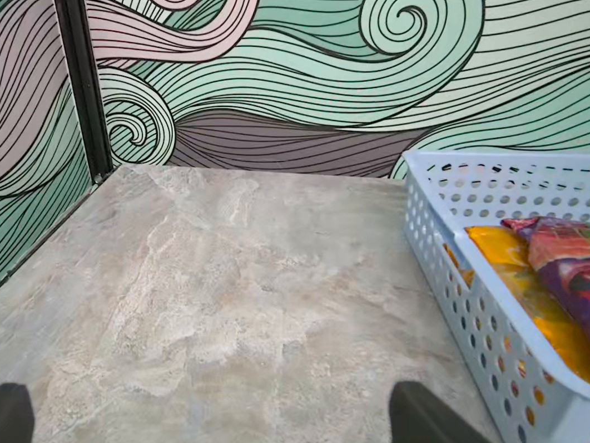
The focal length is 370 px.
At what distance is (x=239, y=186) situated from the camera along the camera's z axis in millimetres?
501

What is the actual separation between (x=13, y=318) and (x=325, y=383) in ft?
0.854

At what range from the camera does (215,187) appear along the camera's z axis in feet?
1.614

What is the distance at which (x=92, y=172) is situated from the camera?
1.785 ft

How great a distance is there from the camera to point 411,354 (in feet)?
1.016

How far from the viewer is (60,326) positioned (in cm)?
28.5

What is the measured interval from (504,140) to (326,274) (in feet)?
1.112

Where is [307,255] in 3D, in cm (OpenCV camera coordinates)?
(0.8, 3.1, 39.4)

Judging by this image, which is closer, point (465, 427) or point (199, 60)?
point (465, 427)

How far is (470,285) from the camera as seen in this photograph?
293mm

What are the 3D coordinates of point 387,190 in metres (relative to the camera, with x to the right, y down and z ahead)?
(0.112, -0.041, 0.525)

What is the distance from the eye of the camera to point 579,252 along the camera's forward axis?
1.018 ft

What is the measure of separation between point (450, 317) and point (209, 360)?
188 mm

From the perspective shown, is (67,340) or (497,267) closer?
(67,340)

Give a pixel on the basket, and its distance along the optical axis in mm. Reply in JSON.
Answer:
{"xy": [490, 310], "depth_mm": 268}

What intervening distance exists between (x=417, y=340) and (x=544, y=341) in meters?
0.105

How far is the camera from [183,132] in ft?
1.806
